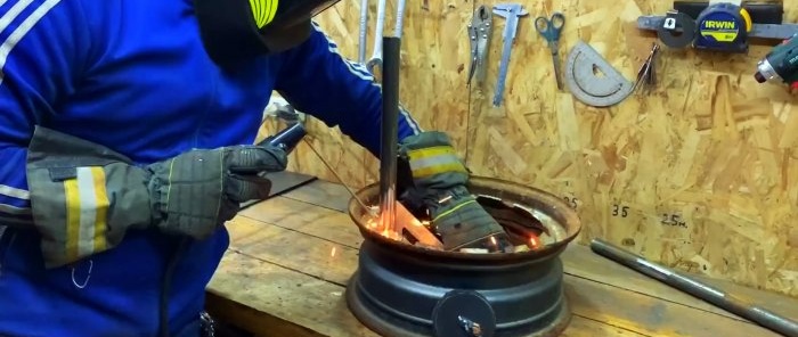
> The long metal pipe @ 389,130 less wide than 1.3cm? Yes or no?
no
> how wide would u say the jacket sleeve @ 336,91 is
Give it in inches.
The jacket sleeve @ 336,91: about 5.2in.
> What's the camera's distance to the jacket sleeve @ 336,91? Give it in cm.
It's roughly 224.5cm from the lens.
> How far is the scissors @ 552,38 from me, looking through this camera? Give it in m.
That's 2.394m.
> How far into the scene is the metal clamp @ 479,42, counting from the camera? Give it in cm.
The camera is 248.8cm from the metal clamp @ 479,42.
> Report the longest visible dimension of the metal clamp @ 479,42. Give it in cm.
Around 17.9cm long.
